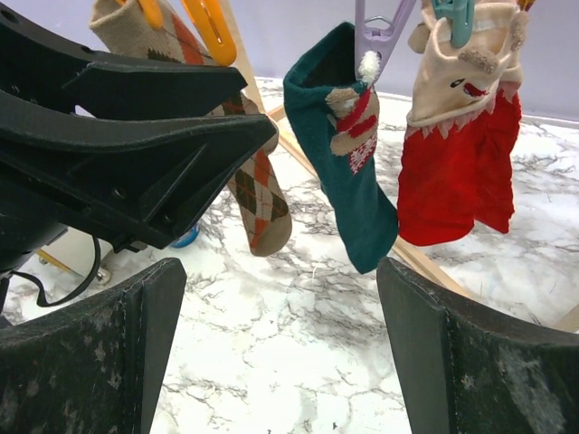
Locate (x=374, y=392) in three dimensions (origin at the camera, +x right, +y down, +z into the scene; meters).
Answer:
(0.097, 0.206, 0.419)

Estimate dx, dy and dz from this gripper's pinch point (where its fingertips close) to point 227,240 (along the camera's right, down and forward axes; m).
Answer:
(-0.104, 0.015, 0.451)

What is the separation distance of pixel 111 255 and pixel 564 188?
29.26 inches

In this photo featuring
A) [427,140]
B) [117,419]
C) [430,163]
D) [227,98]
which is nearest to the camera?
[117,419]

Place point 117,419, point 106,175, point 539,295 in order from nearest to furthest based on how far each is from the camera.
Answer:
point 117,419 → point 106,175 → point 539,295

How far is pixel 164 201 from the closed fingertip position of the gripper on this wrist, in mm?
65

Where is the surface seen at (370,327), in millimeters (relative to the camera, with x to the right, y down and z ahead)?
(102, 142, 463)

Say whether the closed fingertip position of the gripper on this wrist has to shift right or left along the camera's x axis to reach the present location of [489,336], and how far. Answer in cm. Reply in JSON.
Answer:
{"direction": "right", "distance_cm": 4.2}

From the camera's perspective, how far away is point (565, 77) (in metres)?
0.546

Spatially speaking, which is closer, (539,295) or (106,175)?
(106,175)

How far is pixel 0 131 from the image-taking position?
0.111 meters

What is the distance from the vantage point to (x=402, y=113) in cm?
67.6

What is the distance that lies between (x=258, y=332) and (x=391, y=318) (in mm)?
396

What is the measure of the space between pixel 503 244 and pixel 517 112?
26.9 centimetres

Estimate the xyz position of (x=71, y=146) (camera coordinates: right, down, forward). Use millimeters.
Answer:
(-79, -26, 125)

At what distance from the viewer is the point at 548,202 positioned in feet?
1.655

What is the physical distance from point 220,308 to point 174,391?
12.4 centimetres

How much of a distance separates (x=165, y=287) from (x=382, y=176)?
1.713 feet

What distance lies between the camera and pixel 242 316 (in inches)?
20.27

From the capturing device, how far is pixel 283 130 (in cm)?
69.9

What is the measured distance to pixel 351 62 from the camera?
0.206 meters

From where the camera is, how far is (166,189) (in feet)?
0.548

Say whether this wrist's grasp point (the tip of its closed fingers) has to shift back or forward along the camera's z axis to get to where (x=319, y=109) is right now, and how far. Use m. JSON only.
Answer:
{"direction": "forward", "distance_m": 0.048}

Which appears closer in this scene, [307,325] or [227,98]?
[227,98]

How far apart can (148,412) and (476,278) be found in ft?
1.507

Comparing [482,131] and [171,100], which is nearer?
[171,100]

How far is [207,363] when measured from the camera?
1.598 feet
